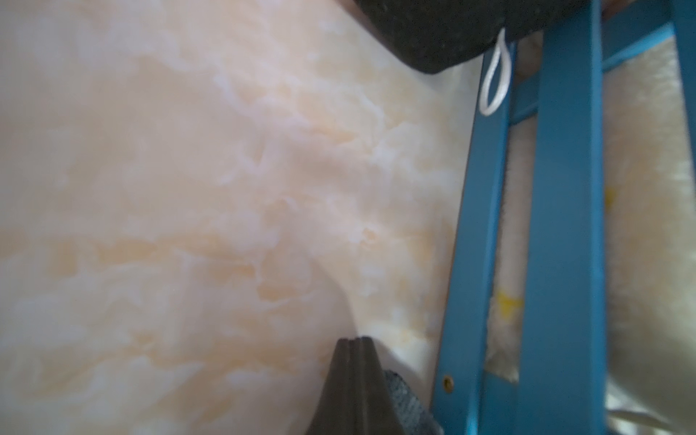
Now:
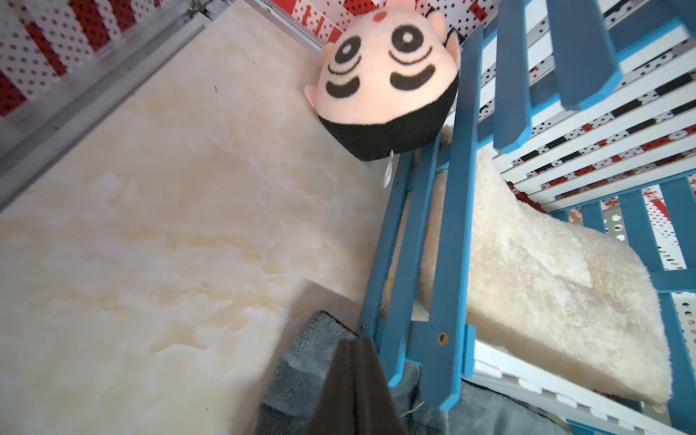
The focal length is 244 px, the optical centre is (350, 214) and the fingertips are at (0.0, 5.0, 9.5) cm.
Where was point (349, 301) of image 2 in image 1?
[419, 331]
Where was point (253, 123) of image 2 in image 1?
[219, 12]
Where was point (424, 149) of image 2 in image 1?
[552, 30]
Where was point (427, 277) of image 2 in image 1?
[647, 325]
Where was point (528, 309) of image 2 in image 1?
out of view
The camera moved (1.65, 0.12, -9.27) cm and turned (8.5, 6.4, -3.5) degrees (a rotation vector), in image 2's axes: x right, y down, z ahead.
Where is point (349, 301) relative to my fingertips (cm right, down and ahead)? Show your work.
Same point in image 1: (419, 331)
Lens distortion: small
Without the rotation = (419, 331) rotated by (-8.5, -6.4, 3.5) degrees = (386, 379)
Parallax in y = 379 - 301 = 78 px
Pixels from centre = 379 - 214 = 165 px
Depth = (focal length · move down - pixels from centre · move ahead) / parallax = (244 · 0.12 - 165 · (-9.27)) / 78 = (29.28 - (-1529.55)) / 78 = 1558.83 / 78 = 20.0 cm
Right of the camera ≈ -0.1 cm
Down from the camera ≈ 6.6 cm
Offset = (right, down, depth) - fingertips = (-0.1, 6.6, 20.0) - (0.0, 5.0, 9.5) = (-0.1, 1.6, 10.5) cm
If I closed now, would that point be between the fingertips? no
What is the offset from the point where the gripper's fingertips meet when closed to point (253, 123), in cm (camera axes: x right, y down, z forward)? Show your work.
Same point in image 1: (219, 12)
Lens distortion: small
Without the rotation = (219, 12) rotated by (-8.5, -6.4, 3.5) degrees = (210, 49)
Parallax in y = 49 - 123 = -74 px
Pixels from centre = 49 - 214 = -165 px
Depth = (focal length · move down - pixels from centre · move ahead) / parallax = (244 · 0.12 - (-165) · (-9.27)) / (-74) = (29.28 - 1529.55) / (-74) = -1500.27 / (-74) = 20.3 cm
Right of the camera ≈ -8.1 cm
Down from the camera ≈ -7.2 cm
Offset = (right, down, depth) - fingertips = (-8.1, -7.2, 20.3) - (0.0, 5.0, 9.5) = (-8.1, -12.2, 10.8) cm
If I closed now, would that point be between the fingertips? no
